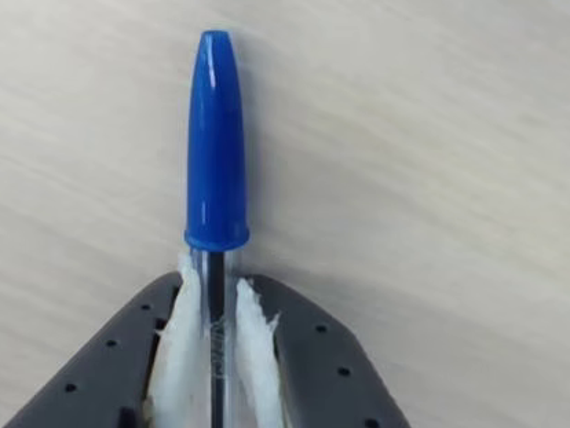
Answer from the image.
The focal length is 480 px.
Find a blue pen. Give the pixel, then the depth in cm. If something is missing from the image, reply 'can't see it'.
<215, 164>, 10.2 cm
